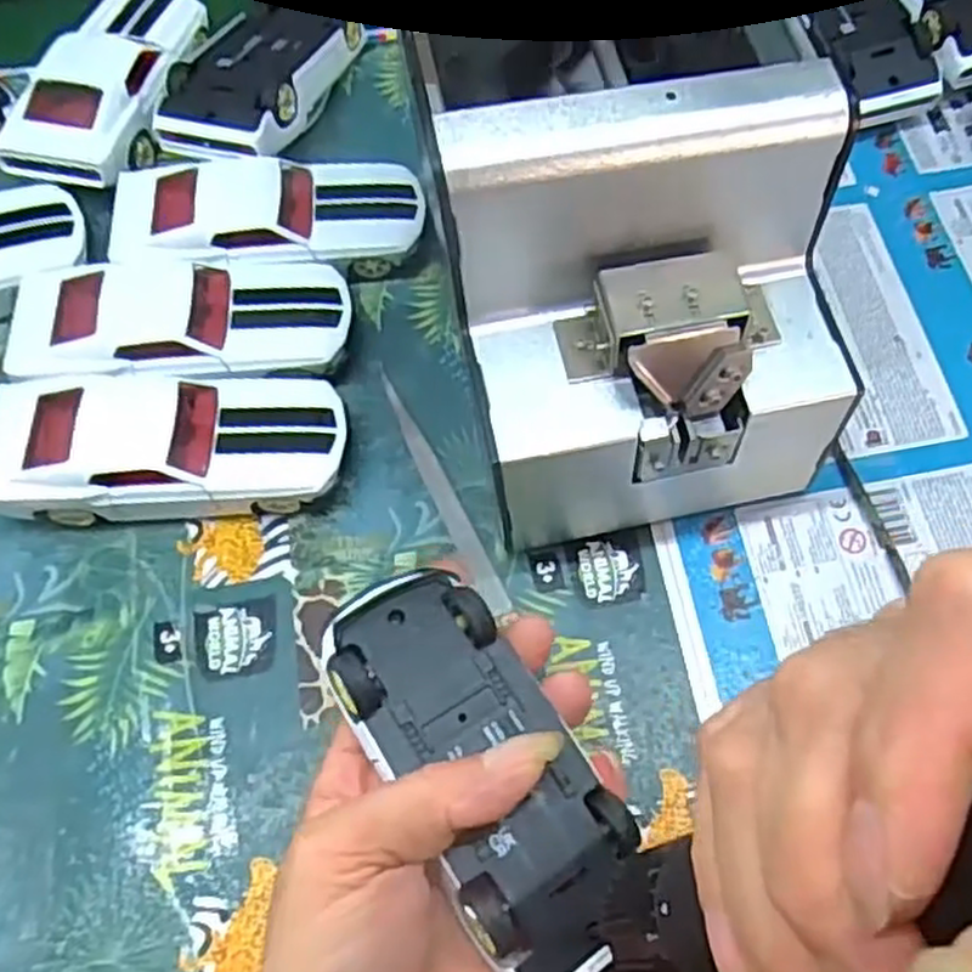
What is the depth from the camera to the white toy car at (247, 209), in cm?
38.5
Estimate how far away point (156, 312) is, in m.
0.35
